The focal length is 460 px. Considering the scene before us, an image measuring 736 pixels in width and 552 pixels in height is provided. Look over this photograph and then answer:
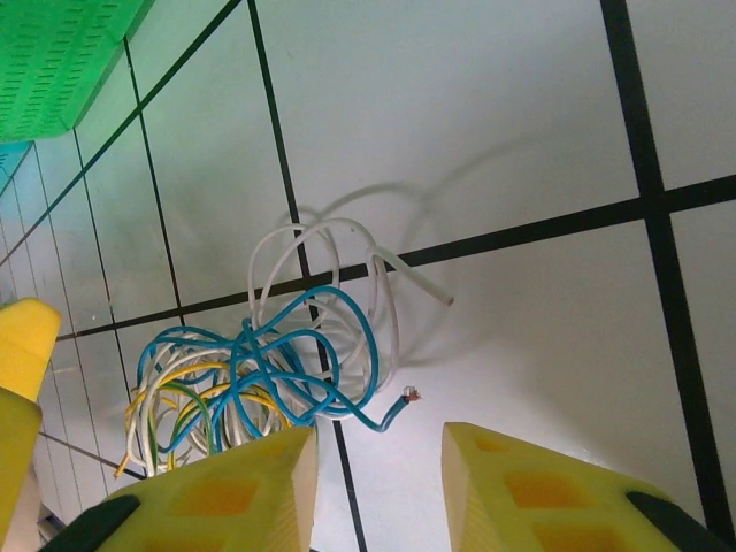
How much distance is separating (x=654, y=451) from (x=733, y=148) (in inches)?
2.19

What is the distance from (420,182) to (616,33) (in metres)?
0.050

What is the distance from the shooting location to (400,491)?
134mm

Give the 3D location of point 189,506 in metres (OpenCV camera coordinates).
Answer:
(-0.025, 0.032, 0.064)

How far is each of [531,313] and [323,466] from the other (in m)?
0.097

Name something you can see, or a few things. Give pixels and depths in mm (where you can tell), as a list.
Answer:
- cables (265, 380)
- tiled table (460, 104): 103 mm

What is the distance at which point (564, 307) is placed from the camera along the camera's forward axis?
9.4 centimetres

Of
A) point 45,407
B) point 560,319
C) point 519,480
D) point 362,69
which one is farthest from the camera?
point 45,407

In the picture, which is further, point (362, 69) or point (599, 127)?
point (362, 69)

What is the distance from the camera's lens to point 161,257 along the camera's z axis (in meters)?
0.223

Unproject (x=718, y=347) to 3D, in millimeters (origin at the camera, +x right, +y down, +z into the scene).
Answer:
(60, 11, 77)

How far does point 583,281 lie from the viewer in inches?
3.56

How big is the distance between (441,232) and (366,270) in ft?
0.092

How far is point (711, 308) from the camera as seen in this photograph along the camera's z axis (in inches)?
3.03

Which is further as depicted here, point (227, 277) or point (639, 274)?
point (227, 277)

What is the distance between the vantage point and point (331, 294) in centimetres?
14.2

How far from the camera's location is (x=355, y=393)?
14.0 centimetres

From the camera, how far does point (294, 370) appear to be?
15.4 cm
